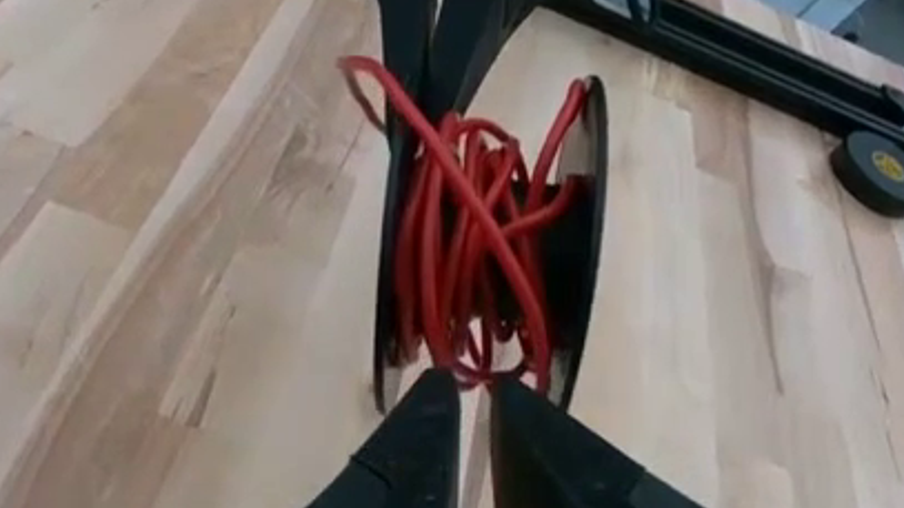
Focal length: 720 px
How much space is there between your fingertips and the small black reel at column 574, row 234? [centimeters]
about 3.8 centimetres
